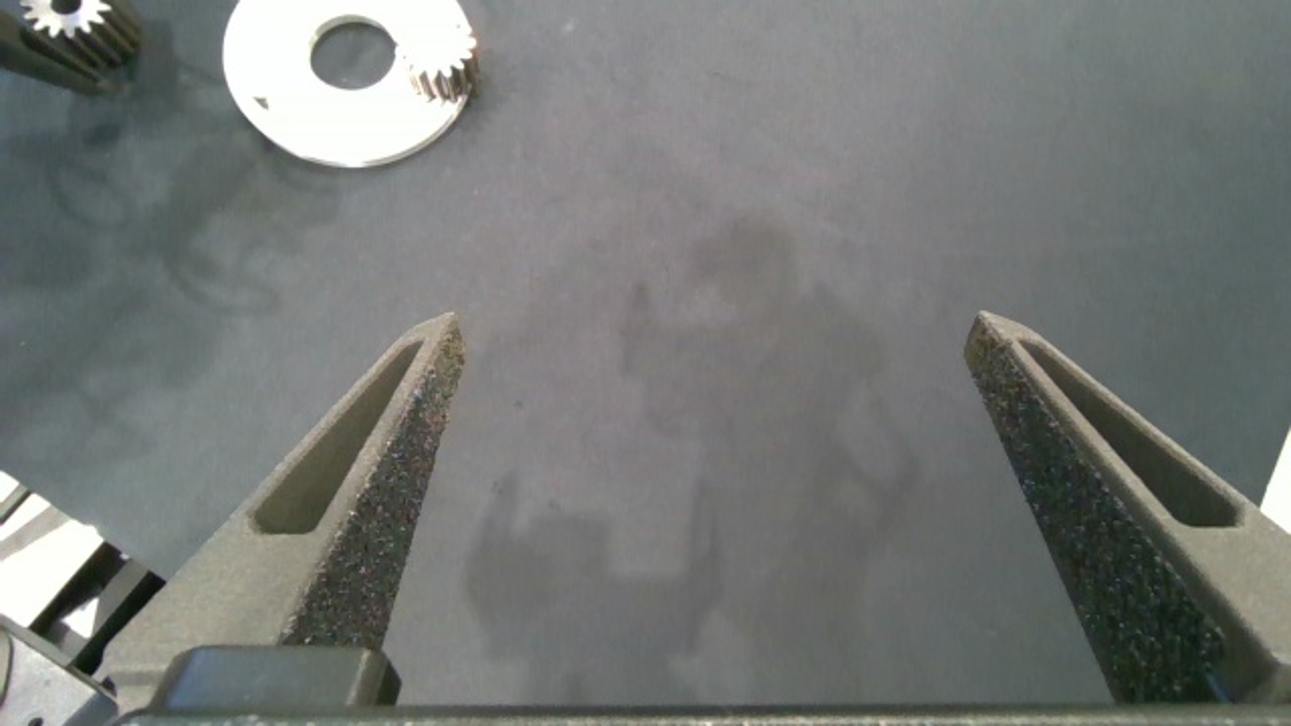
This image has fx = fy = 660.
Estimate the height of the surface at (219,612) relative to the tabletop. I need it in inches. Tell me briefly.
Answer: Measured up from the tabletop, the surface at (219,612) is at 11.3 in.
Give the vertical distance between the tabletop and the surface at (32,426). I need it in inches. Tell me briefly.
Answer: The surface at (32,426) is 0.0 in above the tabletop.
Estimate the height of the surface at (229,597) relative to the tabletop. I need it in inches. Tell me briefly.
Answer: Relative to the tabletop, the height of the surface at (229,597) is 11.3 in.
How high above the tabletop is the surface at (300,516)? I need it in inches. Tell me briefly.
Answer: Measured up from the tabletop, the surface at (300,516) is at 10.7 in.
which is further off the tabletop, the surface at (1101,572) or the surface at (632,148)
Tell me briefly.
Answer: Of the surface at (1101,572) and the surface at (632,148), the surface at (1101,572) is higher.
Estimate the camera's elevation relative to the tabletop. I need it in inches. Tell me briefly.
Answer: The lens's height over the tabletop is 14.3 in.
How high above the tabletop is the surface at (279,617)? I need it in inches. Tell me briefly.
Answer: Measured up from the tabletop, the surface at (279,617) is at 11.3 in.
